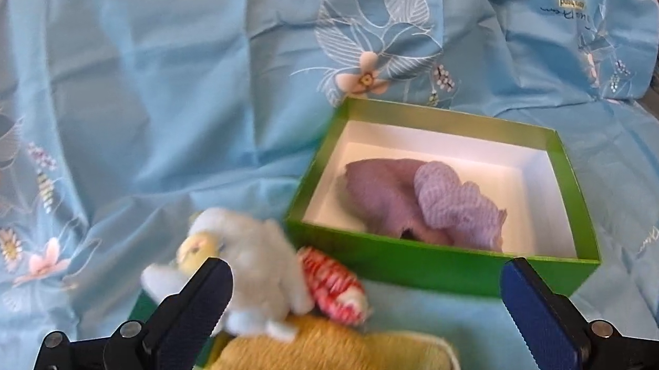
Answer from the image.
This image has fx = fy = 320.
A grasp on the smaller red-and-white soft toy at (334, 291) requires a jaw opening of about 3.8 cm.
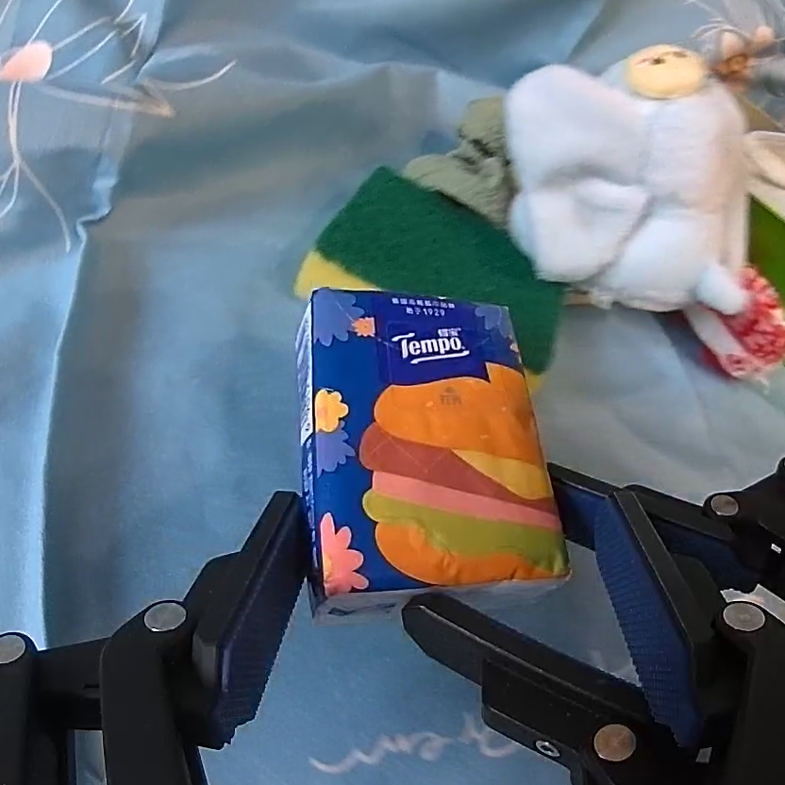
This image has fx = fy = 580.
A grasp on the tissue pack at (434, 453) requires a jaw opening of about 5.1 cm.
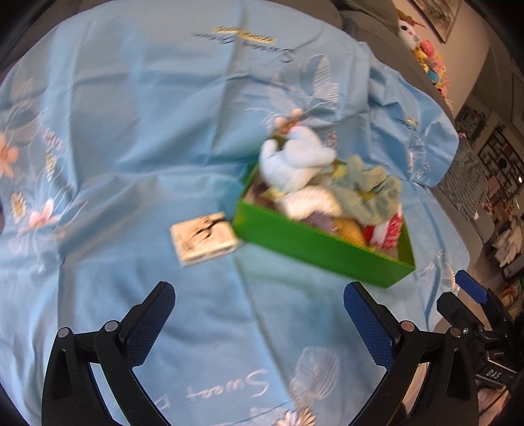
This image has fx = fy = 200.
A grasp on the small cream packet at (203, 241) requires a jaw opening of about 5.5 cm.
